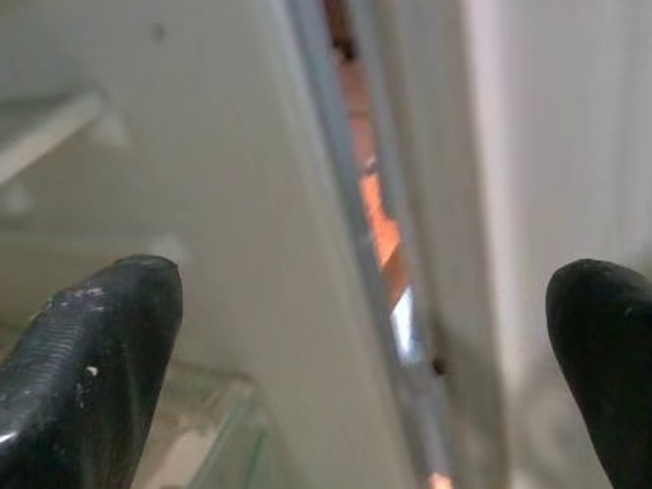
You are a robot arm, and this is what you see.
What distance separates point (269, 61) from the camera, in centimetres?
about 20.3 cm
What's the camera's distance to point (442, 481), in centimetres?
about 33.2 cm
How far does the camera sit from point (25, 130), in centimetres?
about 24.1 cm
